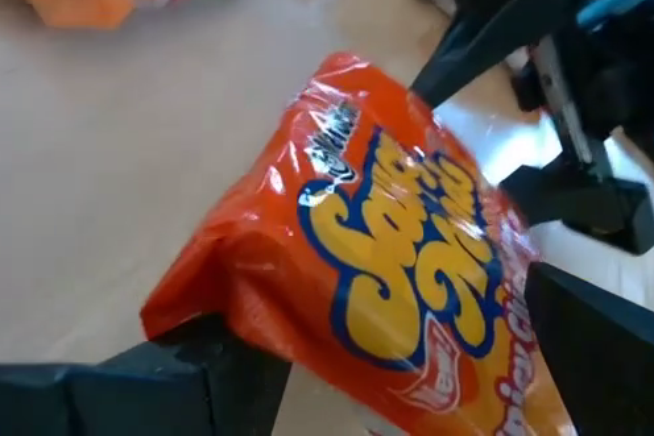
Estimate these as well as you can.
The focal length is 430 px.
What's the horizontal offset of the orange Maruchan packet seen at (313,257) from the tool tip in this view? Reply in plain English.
The off-center distance of the orange Maruchan packet seen at (313,257) from the gripper centerline is 2.0 centimeters to the left.

